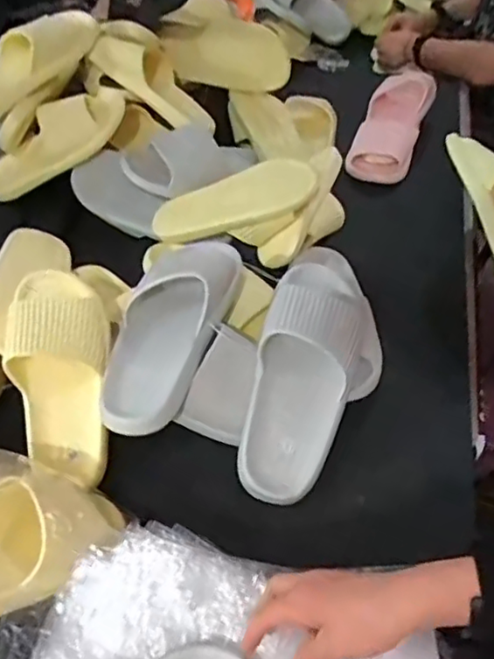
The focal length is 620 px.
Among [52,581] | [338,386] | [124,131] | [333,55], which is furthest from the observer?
[333,55]

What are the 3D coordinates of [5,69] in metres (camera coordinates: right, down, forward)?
(-0.363, -0.390, 0.960)

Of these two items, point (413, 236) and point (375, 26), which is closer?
point (413, 236)

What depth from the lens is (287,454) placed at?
2.081 ft

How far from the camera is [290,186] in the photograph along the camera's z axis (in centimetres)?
85.6

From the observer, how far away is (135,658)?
1.513ft

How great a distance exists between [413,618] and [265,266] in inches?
22.07

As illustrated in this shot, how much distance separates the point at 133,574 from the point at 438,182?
85.6cm

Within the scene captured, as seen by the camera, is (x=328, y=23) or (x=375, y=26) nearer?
(x=328, y=23)

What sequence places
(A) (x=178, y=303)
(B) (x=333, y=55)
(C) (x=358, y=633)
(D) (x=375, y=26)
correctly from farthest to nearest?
(D) (x=375, y=26) → (B) (x=333, y=55) → (A) (x=178, y=303) → (C) (x=358, y=633)

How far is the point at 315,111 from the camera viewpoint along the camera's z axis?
3.930 feet

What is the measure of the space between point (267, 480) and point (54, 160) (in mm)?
638

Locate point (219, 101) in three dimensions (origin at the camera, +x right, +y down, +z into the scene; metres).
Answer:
(-0.049, -0.414, 1.158)

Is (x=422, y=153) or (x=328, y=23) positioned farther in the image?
(x=328, y=23)

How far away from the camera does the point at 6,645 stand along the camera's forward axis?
0.47 meters

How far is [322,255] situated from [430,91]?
0.51 metres

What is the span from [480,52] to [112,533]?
1213 mm

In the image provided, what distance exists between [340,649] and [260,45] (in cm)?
97.7

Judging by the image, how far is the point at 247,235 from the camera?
0.90 metres

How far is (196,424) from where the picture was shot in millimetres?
686

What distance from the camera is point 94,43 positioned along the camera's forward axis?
1019 millimetres

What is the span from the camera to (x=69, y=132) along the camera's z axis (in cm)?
98.4

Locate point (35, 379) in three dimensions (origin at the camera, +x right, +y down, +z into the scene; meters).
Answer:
(-0.226, 0.054, 0.665)
